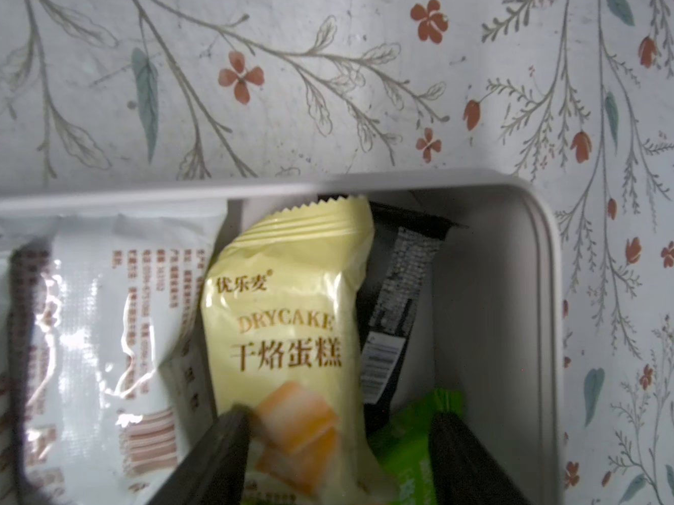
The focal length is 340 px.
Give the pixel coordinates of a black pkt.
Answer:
[393,295]

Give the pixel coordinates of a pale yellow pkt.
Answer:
[288, 337]

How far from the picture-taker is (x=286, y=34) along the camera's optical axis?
0.381 feet

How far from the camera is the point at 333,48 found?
12.3 cm

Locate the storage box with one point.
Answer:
(546,306)

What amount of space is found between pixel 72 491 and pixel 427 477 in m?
0.099

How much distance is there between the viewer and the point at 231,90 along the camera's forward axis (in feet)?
0.366

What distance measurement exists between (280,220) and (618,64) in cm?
22.1

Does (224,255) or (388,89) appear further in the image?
(388,89)

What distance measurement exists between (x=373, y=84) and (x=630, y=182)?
0.178 m

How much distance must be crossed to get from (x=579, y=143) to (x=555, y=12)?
0.207ft

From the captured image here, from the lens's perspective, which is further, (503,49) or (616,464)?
(616,464)

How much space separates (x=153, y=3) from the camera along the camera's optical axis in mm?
101

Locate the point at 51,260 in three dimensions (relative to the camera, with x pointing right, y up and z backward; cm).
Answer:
(-6.7, -0.2, -8.1)

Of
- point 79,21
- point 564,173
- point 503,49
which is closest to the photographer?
point 79,21

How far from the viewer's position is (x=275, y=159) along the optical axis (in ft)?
0.392

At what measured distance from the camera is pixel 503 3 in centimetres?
15.1

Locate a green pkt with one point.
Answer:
(404, 463)

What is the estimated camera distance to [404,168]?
0.139 metres

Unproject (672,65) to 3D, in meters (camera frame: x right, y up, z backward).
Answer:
(0.213, 0.111, -0.206)

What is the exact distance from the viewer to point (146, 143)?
0.104 m
